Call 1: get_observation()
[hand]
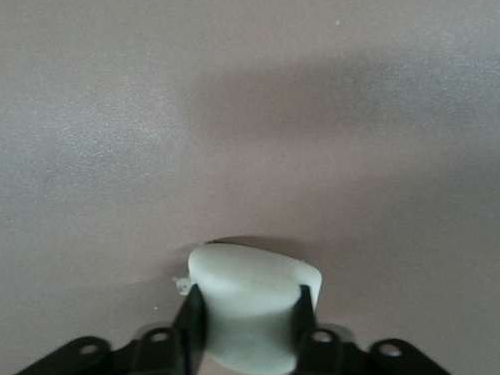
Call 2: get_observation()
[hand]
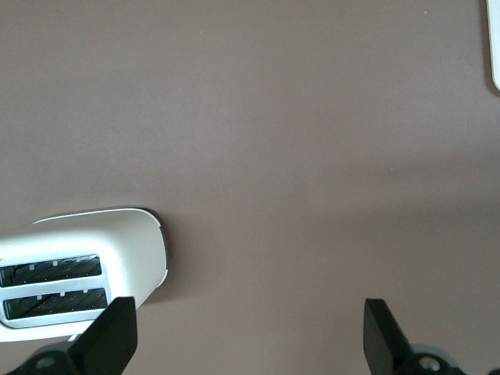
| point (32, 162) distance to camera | 64 centimeters |
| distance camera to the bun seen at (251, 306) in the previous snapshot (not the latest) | 14 centimeters |
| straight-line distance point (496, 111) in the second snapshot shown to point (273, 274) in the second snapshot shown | 43 centimeters |
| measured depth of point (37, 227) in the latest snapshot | 57 centimeters |
